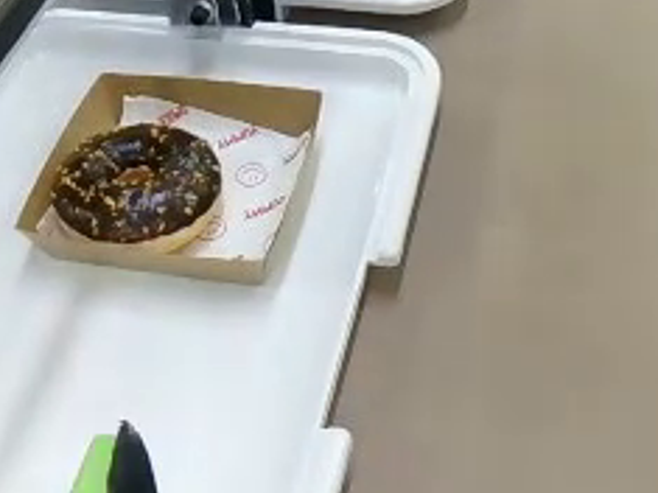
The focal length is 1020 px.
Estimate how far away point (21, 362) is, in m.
0.49
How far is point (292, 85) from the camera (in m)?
0.61
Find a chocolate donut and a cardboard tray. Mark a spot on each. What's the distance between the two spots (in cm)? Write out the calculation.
Chocolate donut: pixel (147, 183), depth ≈ 54.0 cm
Cardboard tray: pixel (275, 107), depth ≈ 58.8 cm
Gap across the image ≈ 7.9 cm
Depth gap = 58.8 − 54.0 = 4.8 cm
Distance = √(gap across the image² + depth gap²) = √(7.9² + 4.8²) = 9.2 cm
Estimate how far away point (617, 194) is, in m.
0.56
